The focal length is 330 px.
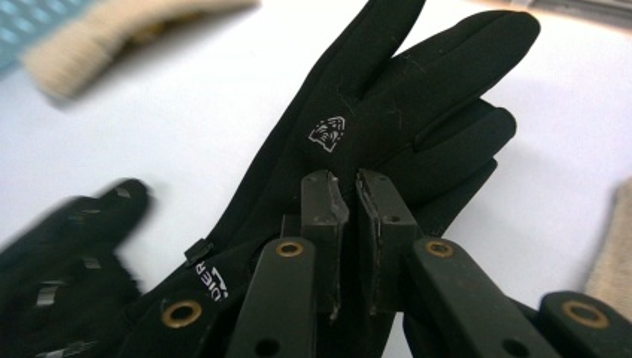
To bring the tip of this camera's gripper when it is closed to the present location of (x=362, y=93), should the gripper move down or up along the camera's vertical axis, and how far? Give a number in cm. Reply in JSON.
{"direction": "up", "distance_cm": 3.5}

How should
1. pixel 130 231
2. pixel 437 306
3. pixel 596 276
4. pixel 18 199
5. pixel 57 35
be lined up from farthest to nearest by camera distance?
pixel 57 35 > pixel 18 199 > pixel 130 231 > pixel 596 276 > pixel 437 306

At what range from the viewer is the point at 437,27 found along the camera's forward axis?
0.793 feet

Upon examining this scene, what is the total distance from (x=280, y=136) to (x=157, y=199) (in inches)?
4.26

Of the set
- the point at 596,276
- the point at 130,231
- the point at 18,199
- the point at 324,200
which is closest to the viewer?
the point at 324,200

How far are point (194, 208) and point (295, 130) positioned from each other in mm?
102

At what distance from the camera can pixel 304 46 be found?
0.811 ft

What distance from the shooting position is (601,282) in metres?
0.14

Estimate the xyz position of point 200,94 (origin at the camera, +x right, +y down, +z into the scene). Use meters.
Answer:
(-0.082, -0.060, 0.231)

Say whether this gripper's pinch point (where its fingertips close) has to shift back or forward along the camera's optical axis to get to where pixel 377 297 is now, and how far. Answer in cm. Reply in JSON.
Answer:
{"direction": "back", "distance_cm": 3.6}

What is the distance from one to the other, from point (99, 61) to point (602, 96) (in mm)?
340

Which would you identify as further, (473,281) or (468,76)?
(468,76)

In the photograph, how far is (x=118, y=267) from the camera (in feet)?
0.52

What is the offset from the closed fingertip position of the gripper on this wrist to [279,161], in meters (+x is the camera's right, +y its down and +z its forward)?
(-0.021, -0.012, 0.002)

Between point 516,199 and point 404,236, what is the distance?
4.97 inches

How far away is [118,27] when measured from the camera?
22.8 centimetres

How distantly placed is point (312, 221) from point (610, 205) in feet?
0.57

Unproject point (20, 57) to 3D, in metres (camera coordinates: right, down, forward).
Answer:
(-0.247, -0.101, 0.270)

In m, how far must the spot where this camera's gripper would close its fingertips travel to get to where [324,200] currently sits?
0.03

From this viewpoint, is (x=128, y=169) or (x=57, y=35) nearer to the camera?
(x=128, y=169)

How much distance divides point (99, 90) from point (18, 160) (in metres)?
0.07

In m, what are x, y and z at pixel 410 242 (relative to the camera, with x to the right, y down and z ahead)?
(0.022, 0.015, 0.074)

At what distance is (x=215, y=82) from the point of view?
236 mm

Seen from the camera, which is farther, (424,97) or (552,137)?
(552,137)

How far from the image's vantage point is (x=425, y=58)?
0.11m

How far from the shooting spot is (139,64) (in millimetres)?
254

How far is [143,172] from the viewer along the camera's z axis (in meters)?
0.20
